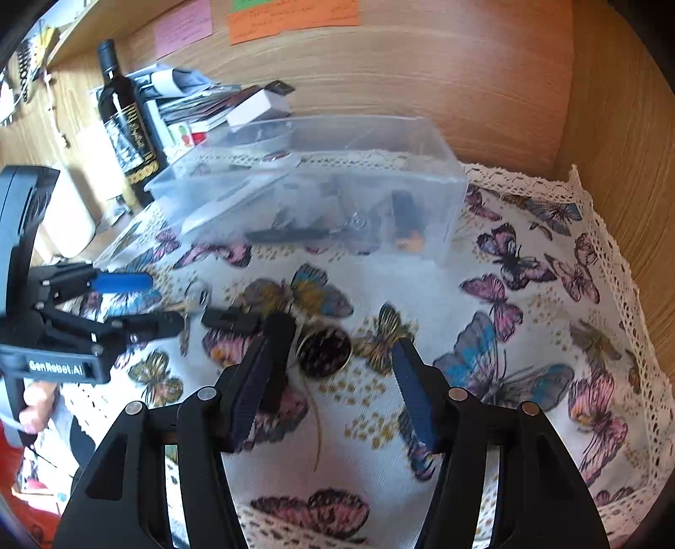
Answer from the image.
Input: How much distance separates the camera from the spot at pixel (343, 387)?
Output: Around 13.6 centimetres.
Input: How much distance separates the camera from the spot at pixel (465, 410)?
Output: Around 6.1 centimetres.
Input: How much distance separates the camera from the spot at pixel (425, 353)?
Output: Around 14.5 centimetres.
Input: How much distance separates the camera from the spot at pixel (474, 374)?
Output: Around 13.1 centimetres.
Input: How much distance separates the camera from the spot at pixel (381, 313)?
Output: Around 16.6 centimetres.
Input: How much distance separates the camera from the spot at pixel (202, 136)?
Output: Around 29.9 centimetres.
